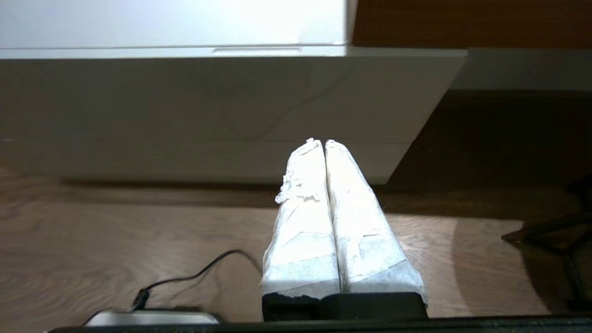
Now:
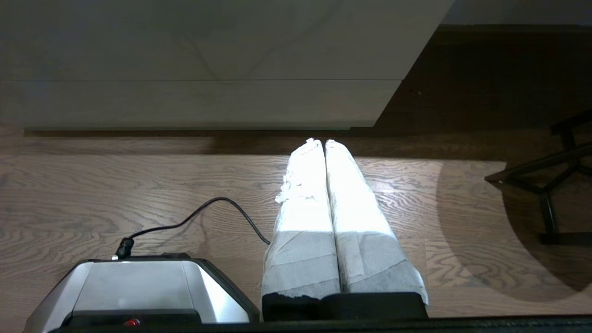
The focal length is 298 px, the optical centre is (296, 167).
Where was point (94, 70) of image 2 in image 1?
[132, 132]
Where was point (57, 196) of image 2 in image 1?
[81, 243]
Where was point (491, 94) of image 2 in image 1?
[502, 153]
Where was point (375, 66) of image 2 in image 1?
[385, 132]
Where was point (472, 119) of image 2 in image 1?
[484, 177]
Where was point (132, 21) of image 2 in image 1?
[171, 95]
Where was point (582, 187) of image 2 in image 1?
out of view
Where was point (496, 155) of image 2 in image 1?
[512, 213]
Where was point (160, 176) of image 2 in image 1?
[179, 227]
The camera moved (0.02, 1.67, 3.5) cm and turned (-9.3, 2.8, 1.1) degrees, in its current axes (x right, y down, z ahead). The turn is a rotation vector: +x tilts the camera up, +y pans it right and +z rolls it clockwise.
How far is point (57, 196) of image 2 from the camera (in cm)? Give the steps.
In image 1: (81, 243)
Lens distortion: small
Corrected for the turn = (81, 243) rotated by (9.3, -2.8, -1.1) degrees = (66, 199)
Parallax in x = 66 - 57 = 9 px, too small to triangulate
Depth ~ 87.0 cm
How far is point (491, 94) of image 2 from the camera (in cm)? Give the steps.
In image 1: (502, 153)
Lens distortion: small
Corrected for the turn = (502, 153) rotated by (9.3, -2.8, -1.1) degrees = (485, 101)
Parallax in y = 101 - 94 = 7 px, too small to triangulate
Depth ~ 92.3 cm
